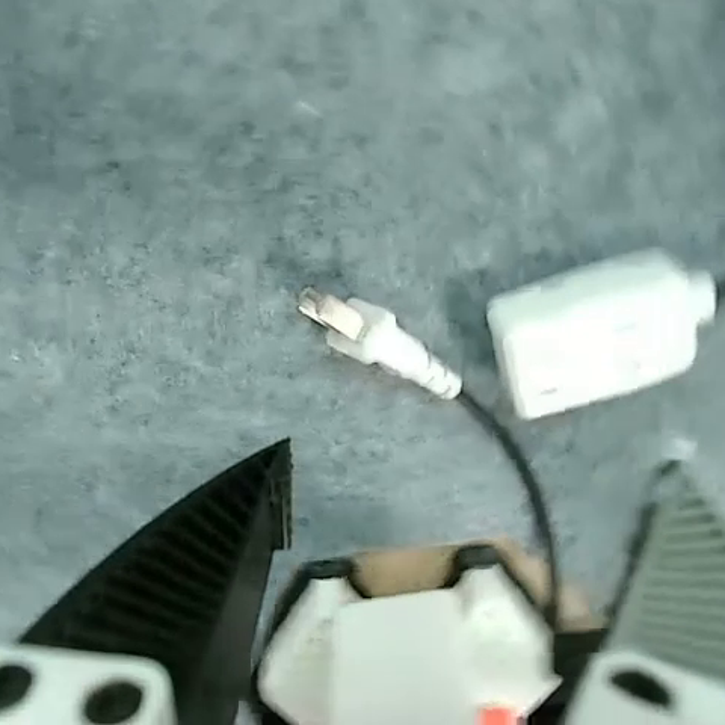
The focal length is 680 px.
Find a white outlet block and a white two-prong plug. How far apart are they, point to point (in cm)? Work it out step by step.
White outlet block: pixel (601, 334), depth ≈ 17.2 cm
White two-prong plug: pixel (378, 340), depth ≈ 17.8 cm
Difference in the image plane ≈ 5.6 cm
Depth difference = 17.8 − 17.2 = 0.6 cm
Total distance = √(difference in the image plane² + depth difference²) = √(5.6² + 0.6²) = 5.6 cm
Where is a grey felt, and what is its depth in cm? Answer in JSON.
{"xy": [67, 228], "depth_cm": 17.7}
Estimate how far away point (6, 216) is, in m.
0.175
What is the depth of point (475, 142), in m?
0.168
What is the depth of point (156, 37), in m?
0.154
